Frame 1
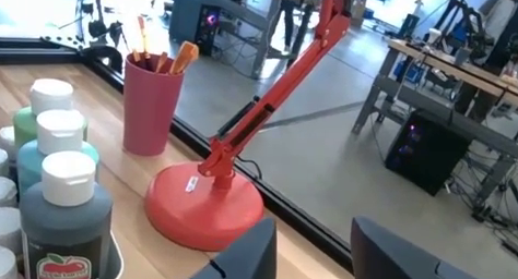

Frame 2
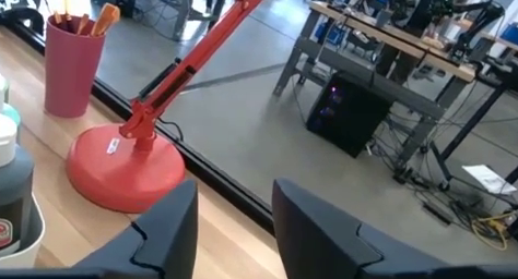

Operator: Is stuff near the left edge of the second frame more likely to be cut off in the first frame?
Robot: no
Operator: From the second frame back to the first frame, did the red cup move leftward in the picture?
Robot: no
